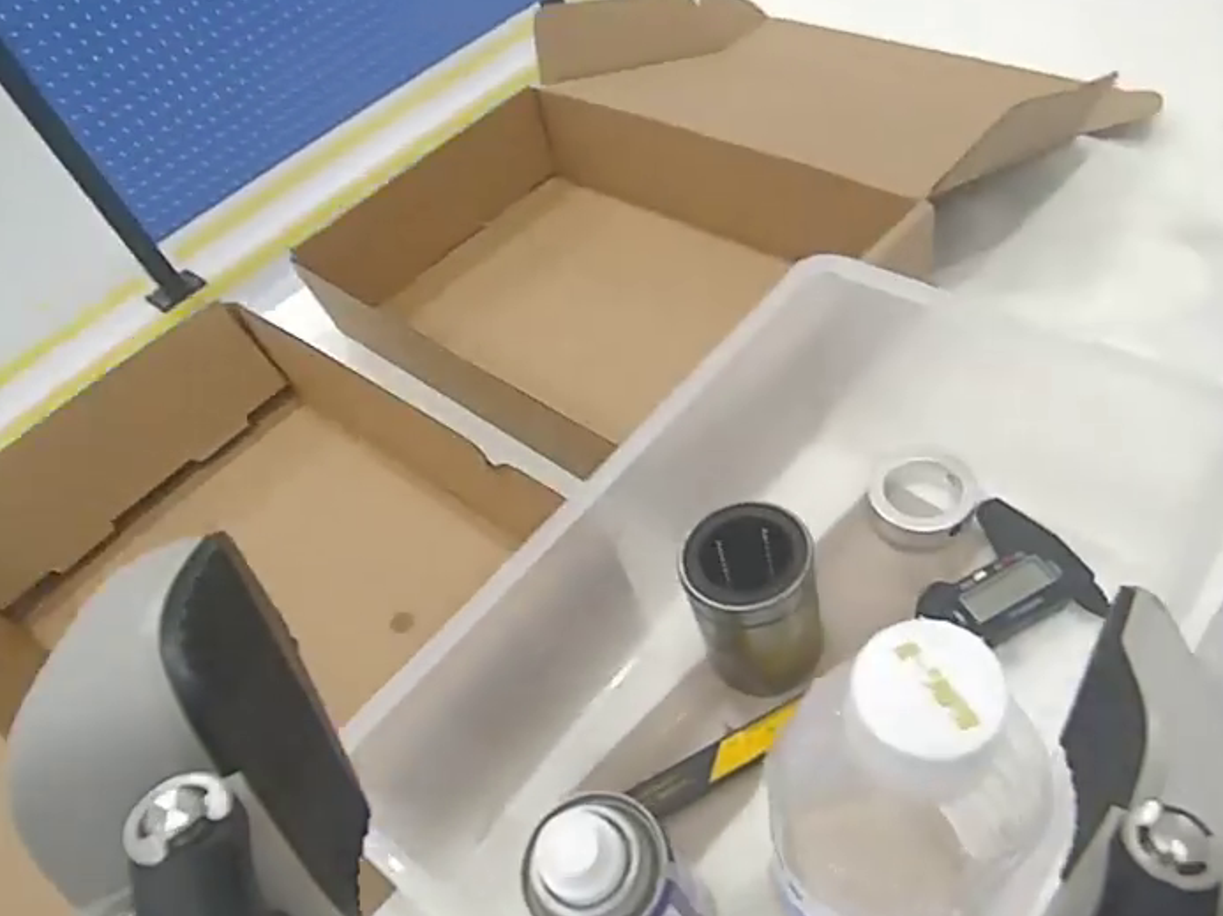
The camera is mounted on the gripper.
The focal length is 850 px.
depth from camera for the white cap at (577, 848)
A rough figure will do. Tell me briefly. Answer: In camera coordinates, the white cap at (577, 848) has a depth of 221 mm.
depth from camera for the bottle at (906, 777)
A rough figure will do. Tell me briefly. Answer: In camera coordinates, the bottle at (906, 777) has a depth of 157 mm.
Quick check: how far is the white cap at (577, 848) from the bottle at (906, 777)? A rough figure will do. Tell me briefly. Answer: Going straight from the white cap at (577, 848) to the bottle at (906, 777) covers 101 mm.
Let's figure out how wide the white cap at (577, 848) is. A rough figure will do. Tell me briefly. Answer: A grasp on the white cap at (577, 848) requires a jaw opening of about 25 mm.
